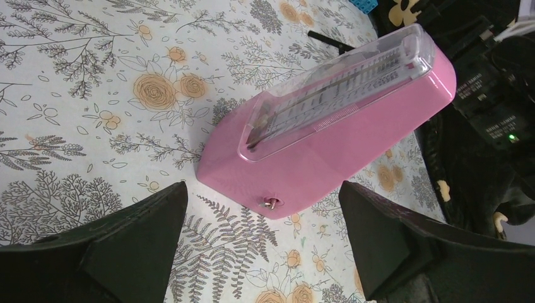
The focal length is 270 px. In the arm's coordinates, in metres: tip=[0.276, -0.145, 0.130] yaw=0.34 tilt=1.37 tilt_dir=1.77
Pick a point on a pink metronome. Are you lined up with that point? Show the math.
Pink metronome: at (315, 127)
Spot straight below the gripper: (189, 224)
Gap right in the picture ≈ 0.033 m
Gap up in the picture ≈ 0.046 m
Picture right, in the arm's axes = (cos(yaw), sin(yaw)) = (cos(0.34), sin(0.34)) = (0.943, 0.333)
Picture up, in the arm's axes = (-sin(yaw), cos(yaw)) = (-0.333, 0.943)
Move = gap right × picture right + gap up × picture up = 0.033 × (0.943, 0.333) + 0.046 × (-0.333, 0.943) = (0.016, 0.054) m
New position = tip + move = (0.276, -0.145) + (0.016, 0.054) = (0.292, -0.091) m
Length of the move = √(0.016² + 0.054²) = 0.056 m
Lined up (within 0.02 m)? 0.056 ≥ 0.02, so no
